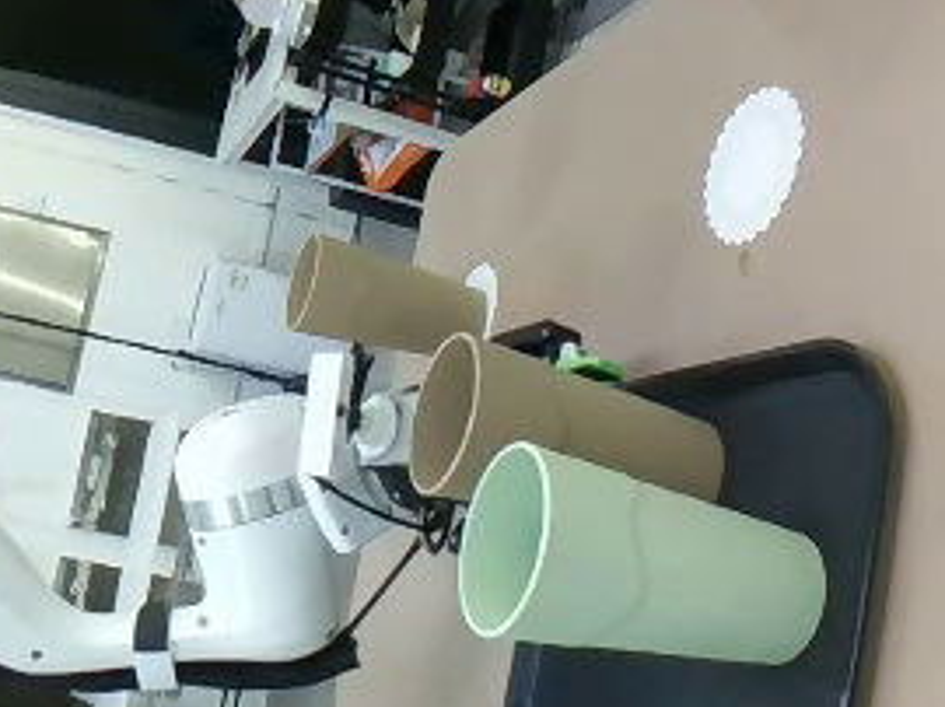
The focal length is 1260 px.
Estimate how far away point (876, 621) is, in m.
0.53
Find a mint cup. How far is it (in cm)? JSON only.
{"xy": [582, 558], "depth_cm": 51.0}
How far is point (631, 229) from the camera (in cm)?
82.5
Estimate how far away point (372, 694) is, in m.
1.13
